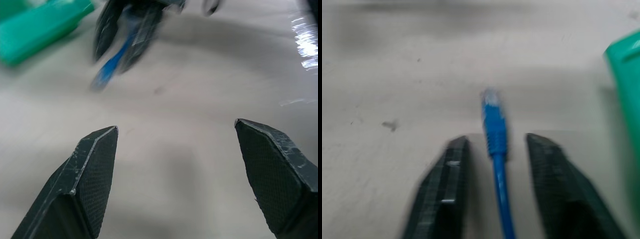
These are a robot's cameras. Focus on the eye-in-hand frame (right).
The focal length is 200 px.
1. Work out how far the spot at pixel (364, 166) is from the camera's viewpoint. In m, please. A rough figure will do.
0.09
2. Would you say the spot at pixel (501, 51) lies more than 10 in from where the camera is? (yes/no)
no
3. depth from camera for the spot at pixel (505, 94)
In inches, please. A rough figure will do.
5
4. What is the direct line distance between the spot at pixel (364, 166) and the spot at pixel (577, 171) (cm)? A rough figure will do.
9
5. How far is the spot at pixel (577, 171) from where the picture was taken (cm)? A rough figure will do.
7
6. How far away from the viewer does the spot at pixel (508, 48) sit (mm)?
144
